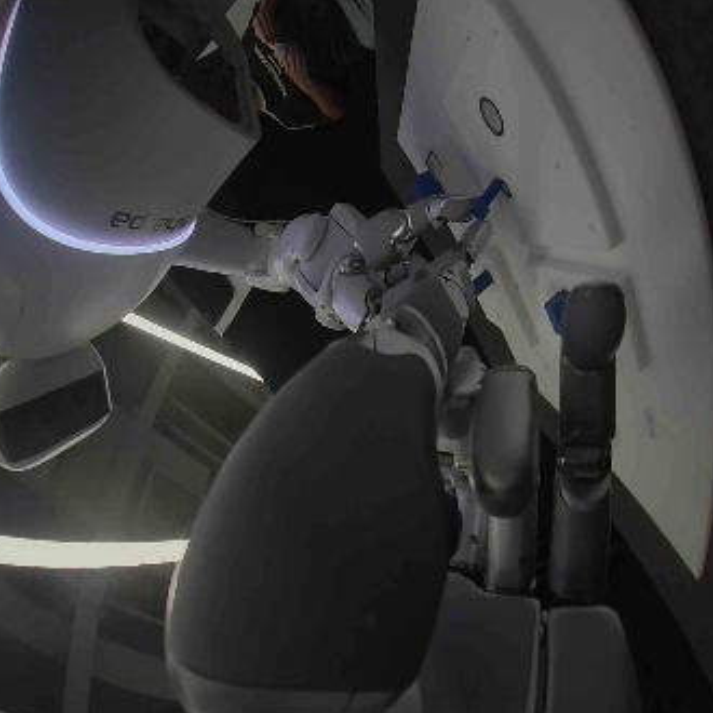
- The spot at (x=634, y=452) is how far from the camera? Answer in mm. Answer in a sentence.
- The spot at (x=634, y=452) lies at roughly 165 mm from the camera.
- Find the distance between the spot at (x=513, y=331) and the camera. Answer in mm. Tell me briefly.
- The spot at (x=513, y=331) sits 326 mm from the camera.
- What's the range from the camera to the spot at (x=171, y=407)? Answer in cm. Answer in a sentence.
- Looking through the camera, the spot at (x=171, y=407) is about 263.4 cm away.
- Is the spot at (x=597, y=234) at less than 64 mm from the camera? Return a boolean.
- False
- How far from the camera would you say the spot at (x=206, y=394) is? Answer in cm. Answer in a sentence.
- In camera coordinates, the spot at (x=206, y=394) has a depth of 295.5 cm.
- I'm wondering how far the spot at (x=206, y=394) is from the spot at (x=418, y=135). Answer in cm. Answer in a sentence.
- The segment joining the spot at (x=418, y=135) and the spot at (x=206, y=394) has a length of 319.1 cm.
